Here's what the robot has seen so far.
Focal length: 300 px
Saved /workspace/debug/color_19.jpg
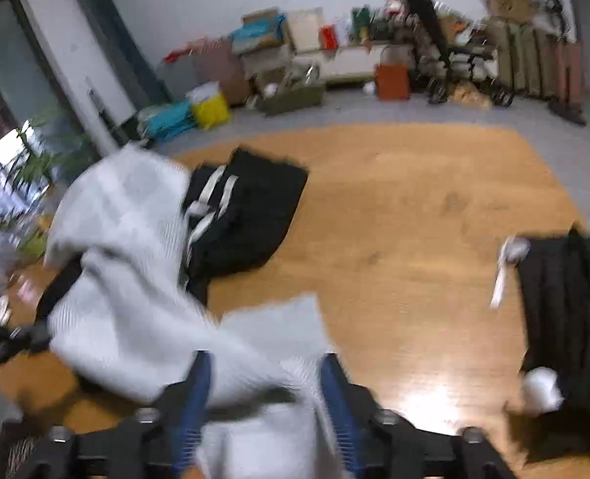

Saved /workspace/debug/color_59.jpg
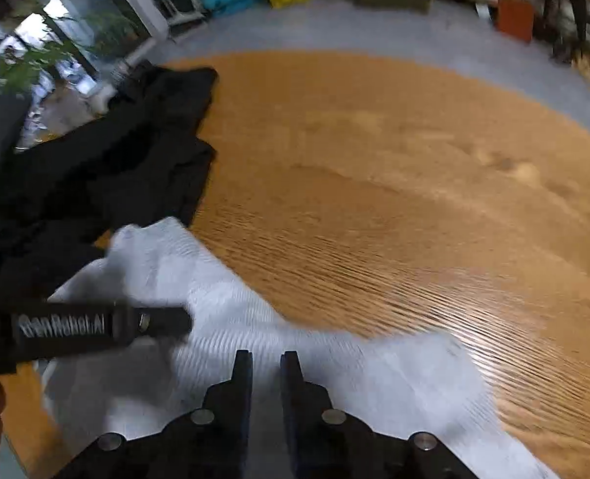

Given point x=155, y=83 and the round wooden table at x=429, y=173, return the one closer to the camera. The round wooden table at x=429, y=173.
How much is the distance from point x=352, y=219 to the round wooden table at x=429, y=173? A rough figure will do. 4 inches.
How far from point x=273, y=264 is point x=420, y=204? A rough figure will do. 5 inches.
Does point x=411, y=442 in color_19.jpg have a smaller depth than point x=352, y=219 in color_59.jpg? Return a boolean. True
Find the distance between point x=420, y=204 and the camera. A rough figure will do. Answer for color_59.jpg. 9 inches.
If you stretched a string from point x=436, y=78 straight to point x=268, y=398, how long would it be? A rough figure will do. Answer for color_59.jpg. 16 inches.
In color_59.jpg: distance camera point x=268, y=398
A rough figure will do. 6 inches.
